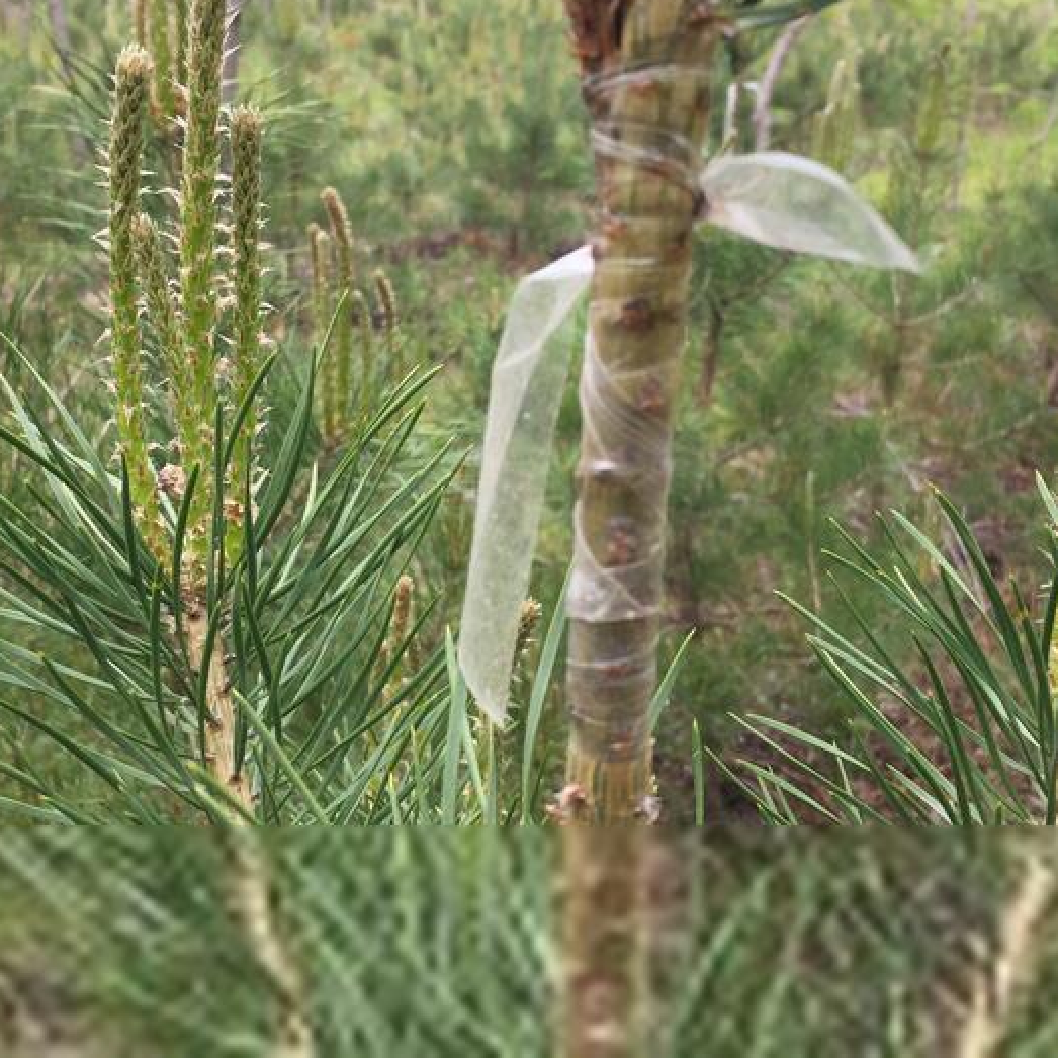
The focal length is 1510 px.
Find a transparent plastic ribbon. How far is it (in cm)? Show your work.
Location: (545, 365)
Edge pixels: (460, 662), (787, 152)
Size in pixels = sqrt((787 - 460)^2 + (662 - 152)^2) = 606 px
True size: about 11.9 cm
Depth = focal length * true size / size in pixels = 1510 * 11.9 / 606 = 29.7 cm
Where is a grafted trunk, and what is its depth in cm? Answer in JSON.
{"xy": [632, 419], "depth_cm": 26.1}
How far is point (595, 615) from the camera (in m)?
0.27
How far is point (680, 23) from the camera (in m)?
0.26
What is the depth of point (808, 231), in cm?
26.6
